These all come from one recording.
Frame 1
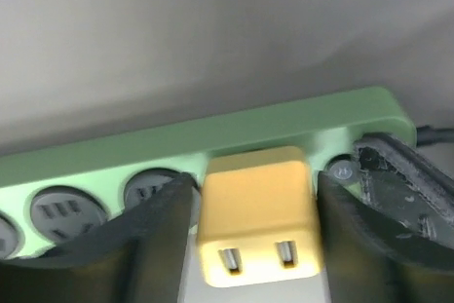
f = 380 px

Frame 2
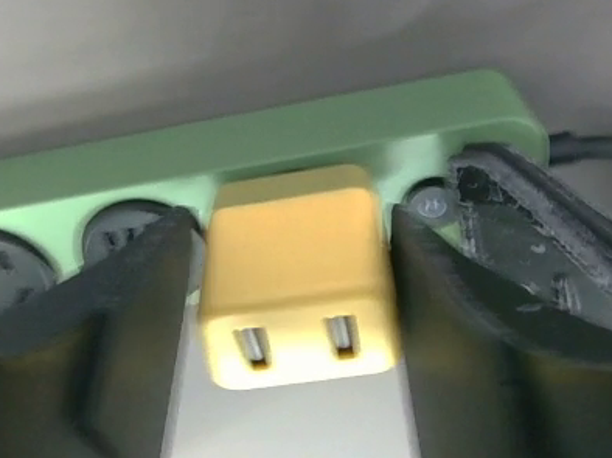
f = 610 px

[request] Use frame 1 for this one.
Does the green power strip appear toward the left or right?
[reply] right
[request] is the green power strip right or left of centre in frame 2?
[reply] right
